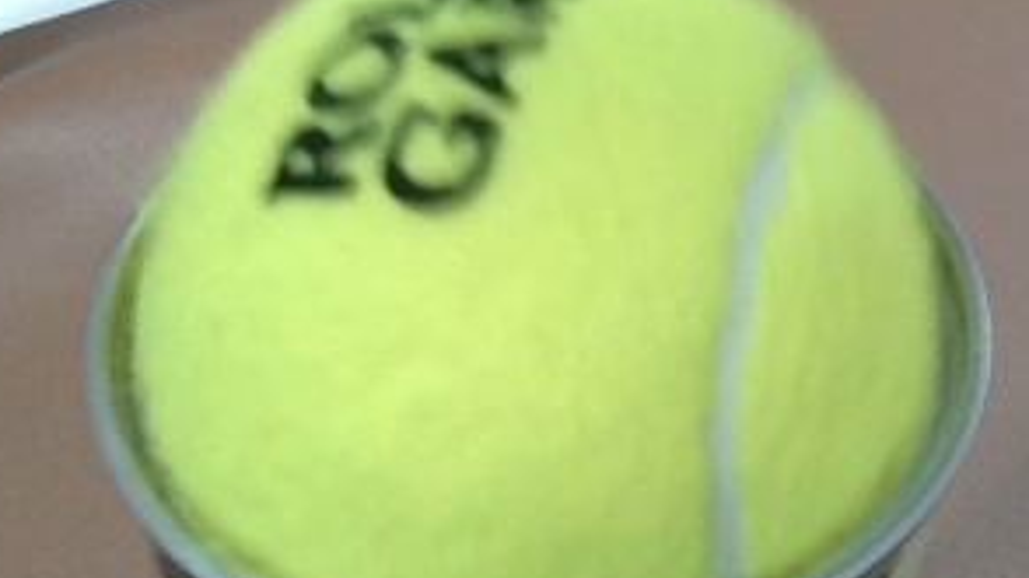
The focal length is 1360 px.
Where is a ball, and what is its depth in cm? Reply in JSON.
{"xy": [537, 313], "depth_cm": 9.6}
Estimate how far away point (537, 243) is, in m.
0.097
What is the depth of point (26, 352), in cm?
35.0
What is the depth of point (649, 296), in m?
0.097
